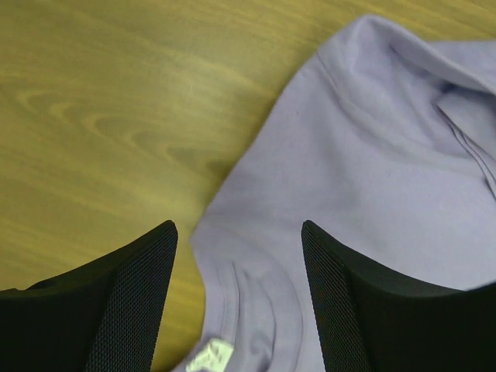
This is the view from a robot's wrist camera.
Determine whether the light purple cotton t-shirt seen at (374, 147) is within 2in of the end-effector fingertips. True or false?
false
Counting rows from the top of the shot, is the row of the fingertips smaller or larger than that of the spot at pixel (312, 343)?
smaller
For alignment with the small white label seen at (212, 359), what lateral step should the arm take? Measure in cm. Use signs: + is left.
2.4
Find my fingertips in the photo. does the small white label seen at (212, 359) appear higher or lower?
lower
